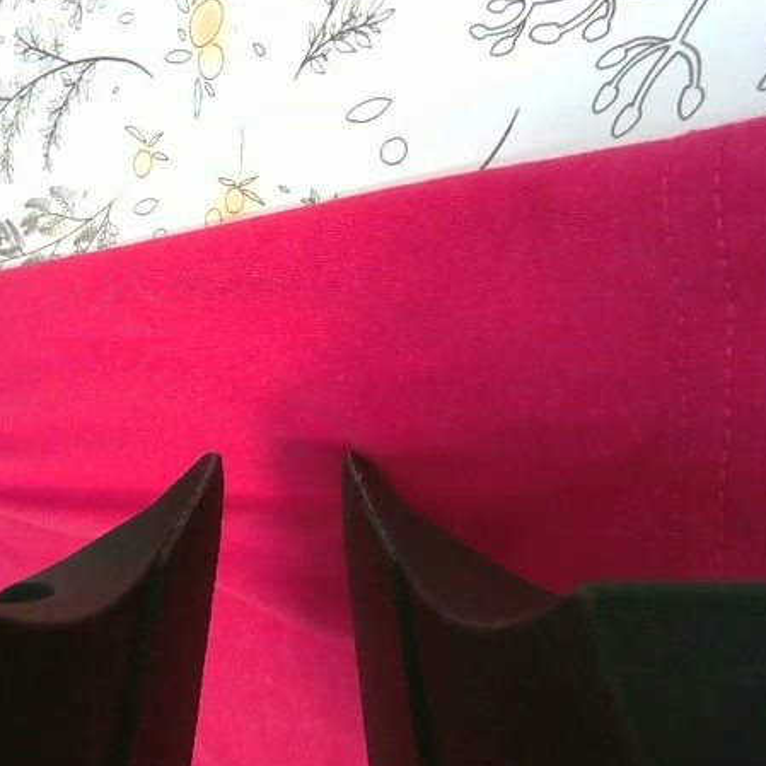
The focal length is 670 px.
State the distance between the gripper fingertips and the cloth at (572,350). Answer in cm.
Something like 6.6 cm.
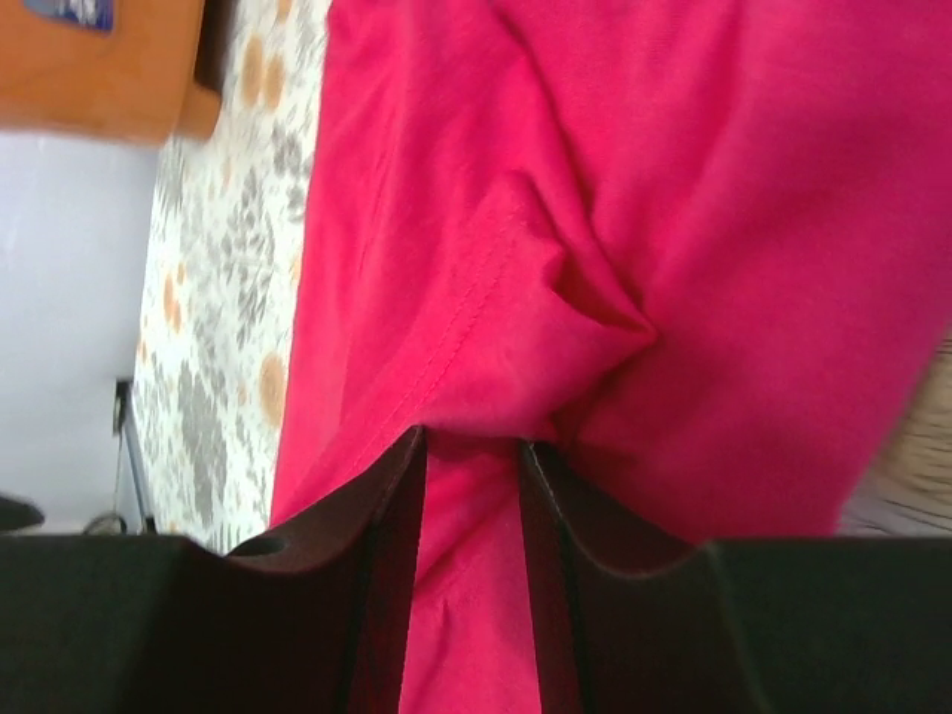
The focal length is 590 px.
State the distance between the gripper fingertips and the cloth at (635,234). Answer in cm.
Something like 6.4 cm.
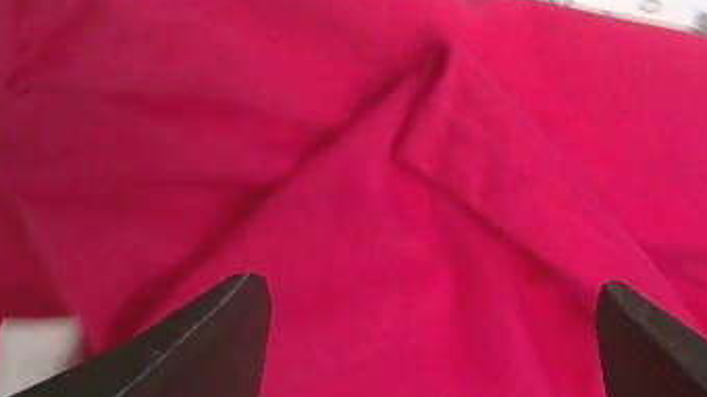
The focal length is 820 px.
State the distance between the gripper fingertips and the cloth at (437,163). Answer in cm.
Something like 9.5 cm.
